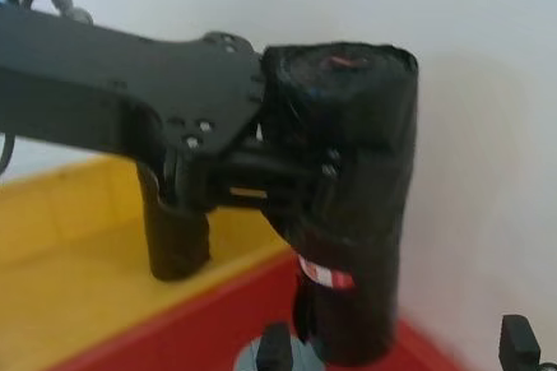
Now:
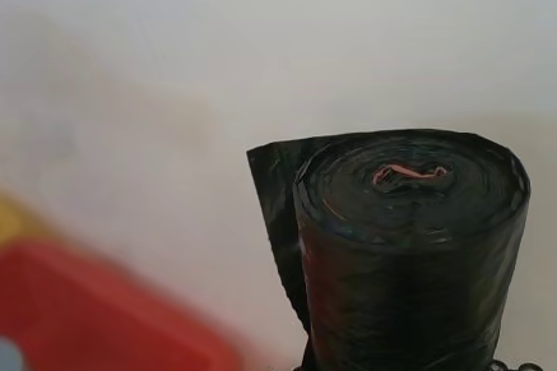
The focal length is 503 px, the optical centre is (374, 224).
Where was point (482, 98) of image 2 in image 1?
out of view
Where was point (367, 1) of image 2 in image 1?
out of view
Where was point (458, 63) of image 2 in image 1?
out of view
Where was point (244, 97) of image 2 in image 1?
out of view
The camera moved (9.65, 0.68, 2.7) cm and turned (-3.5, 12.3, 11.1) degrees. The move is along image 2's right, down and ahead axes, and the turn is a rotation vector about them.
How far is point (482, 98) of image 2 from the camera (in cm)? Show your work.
In image 1: out of view, so can't triangulate
Estimated depth ≈ 15.8 cm
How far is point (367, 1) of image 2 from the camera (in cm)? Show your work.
In image 1: out of view, so can't triangulate
Estimated depth ≈ 16.4 cm
